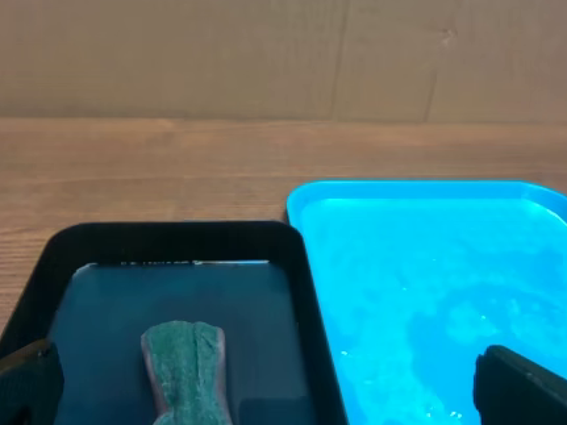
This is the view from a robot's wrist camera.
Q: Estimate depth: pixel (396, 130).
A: 610 millimetres
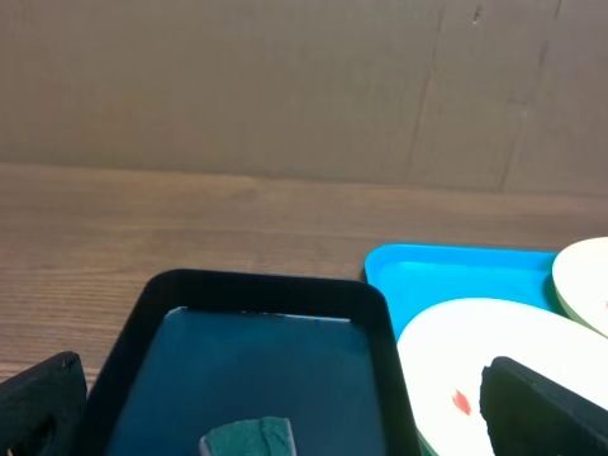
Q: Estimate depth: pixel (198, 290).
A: 335 millimetres
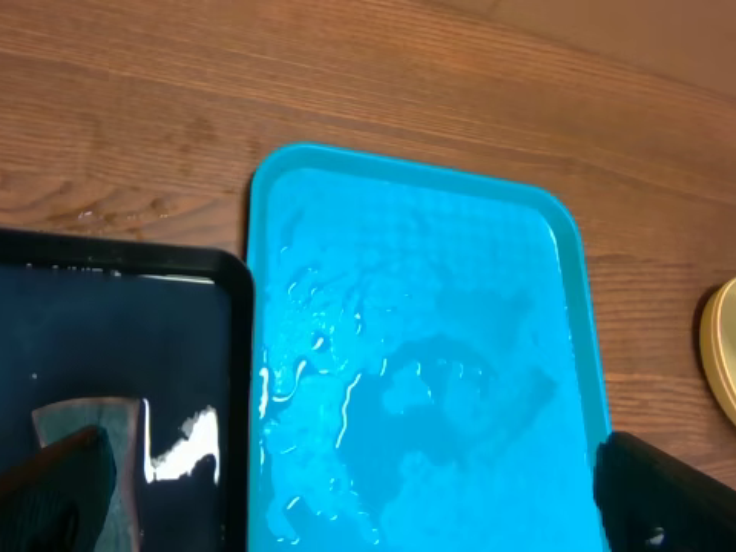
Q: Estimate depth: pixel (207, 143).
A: 362 millimetres
